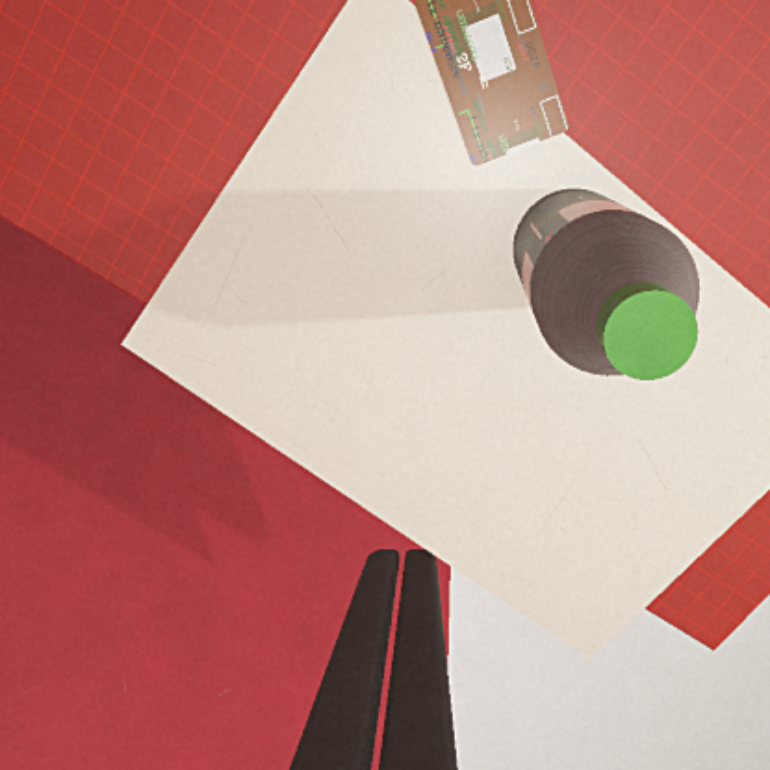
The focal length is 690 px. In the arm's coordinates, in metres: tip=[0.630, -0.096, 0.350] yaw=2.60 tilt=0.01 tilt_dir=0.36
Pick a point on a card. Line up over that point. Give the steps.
Card: at (492, 62)
Going straight down, the gripper lands at: (442, 263)
Offset right in the picture ~ 0.026 m
Offset up in the picture ~ 0.103 m
Picture right, in the arm's axes = (cos(yaw), sin(yaw)) = (cos(2.60), sin(2.60)) = (-0.857, 0.516)
Picture up, in the arm's axes = (-sin(yaw), cos(yaw)) = (-0.516, -0.857)
Move = offset right * picture right + offset up * picture up = 0.026 * (-0.857, 0.516) + 0.103 * (-0.516, -0.857) = (-0.075, -0.075) m
Goal = tip + move = (0.630, -0.096) + (-0.075, -0.075) = (0.555, -0.171) m
Length of the move = sqrt((-0.075)**2 + (-0.075)**2) = 0.106 m
Lined up to begin with (within 0.02 m)? 0.106 >= 0.02, so no
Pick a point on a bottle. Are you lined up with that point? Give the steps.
Bottle: at (607, 286)
Going straight down, the gripper lands at: (442, 263)
Offset right in the picture ~ 0.060 m
Offset up in the picture ~ 0.020 m (as if seen from straight overhead; perspective puts the point's pixel below the landing spot)
Picture right, in the arm's axes = (cos(yaw), sin(yaw)) = (cos(2.60), sin(2.60)) = (-0.857, 0.516)
Picture up, in the arm's axes = (-sin(yaw), cos(yaw)) = (-0.516, -0.857)
Move = offset right * picture right + offset up * picture up = 0.060 * (-0.857, 0.516) + 0.020 * (-0.516, -0.857) = (-0.062, 0.014) m
Goal = tip + move = (0.630, -0.096) + (-0.062, 0.014) = (0.568, -0.082) m
Length of the move = sqrt((-0.062)**2 + 0.014**2) = 0.064 m
Lined up (within 0.02 m)? 0.064 >= 0.02, so no
